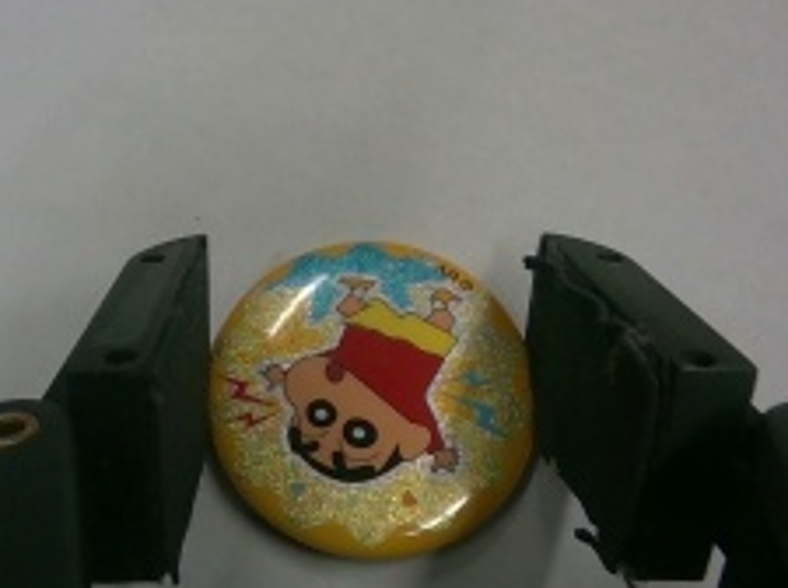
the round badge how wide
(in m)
0.038 meters
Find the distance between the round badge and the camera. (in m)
0.088 meters
